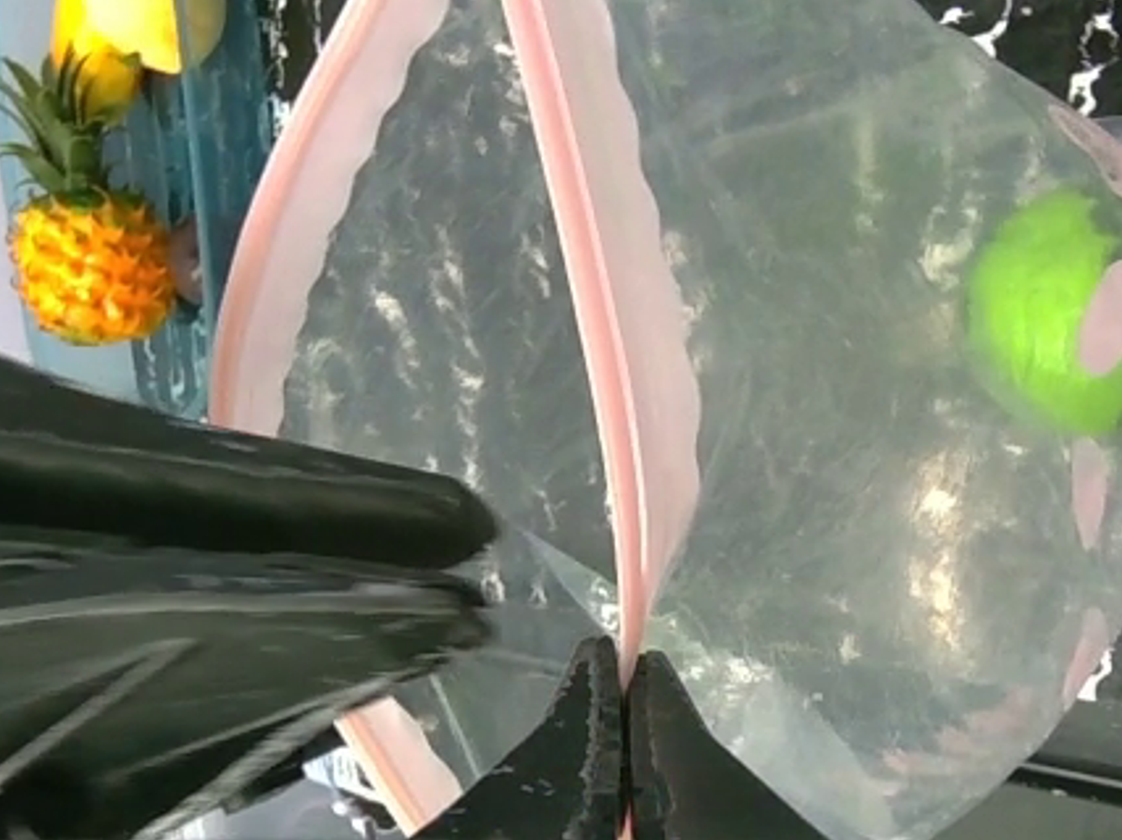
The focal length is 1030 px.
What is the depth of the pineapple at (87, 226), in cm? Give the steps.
Actual size ≈ 18.0 cm
Endpoints: (59, 65), (108, 342)
Size in pixels = √((108 − 59)² + (342 − 65)²) = 281 px
Depth = focal length × actual size / size in pixels = 1030 × 18.0 / 281 = 66.0 cm
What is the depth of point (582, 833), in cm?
8.1
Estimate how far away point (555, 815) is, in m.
0.085
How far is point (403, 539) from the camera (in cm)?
14.1
